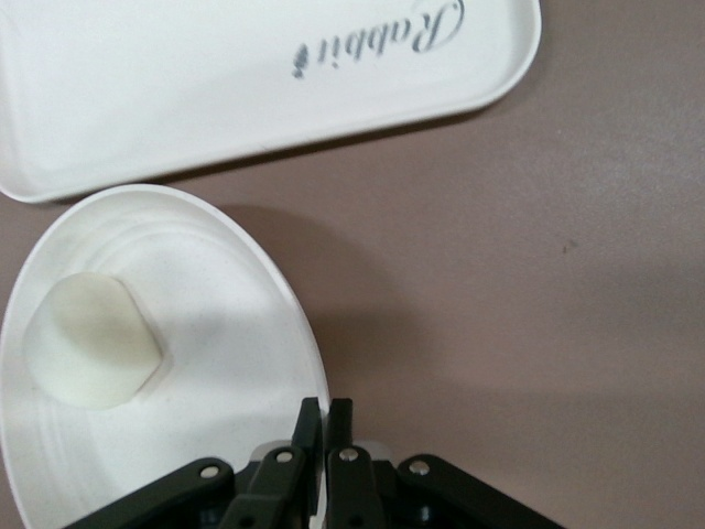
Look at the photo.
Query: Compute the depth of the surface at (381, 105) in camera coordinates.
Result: about 20.5 centimeters
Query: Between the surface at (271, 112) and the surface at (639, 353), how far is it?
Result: about 20.6 centimeters
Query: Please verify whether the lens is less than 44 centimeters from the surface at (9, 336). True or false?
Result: true
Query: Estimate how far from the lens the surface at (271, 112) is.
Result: about 21.8 centimeters
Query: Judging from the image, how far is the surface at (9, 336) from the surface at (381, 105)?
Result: about 20.3 centimeters
